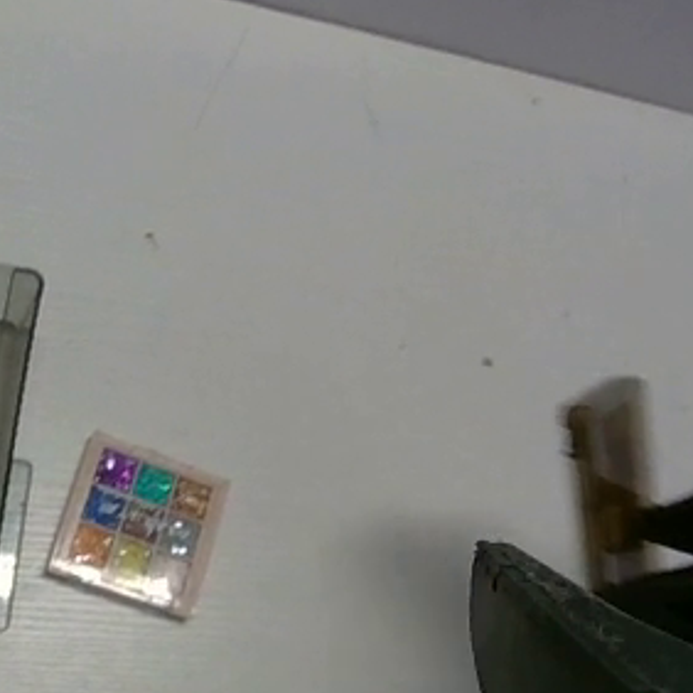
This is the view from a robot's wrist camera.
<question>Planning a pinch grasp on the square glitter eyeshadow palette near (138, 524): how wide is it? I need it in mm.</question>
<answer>71 mm</answer>
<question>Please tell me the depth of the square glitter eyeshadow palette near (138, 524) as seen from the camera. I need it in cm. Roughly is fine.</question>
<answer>45 cm</answer>
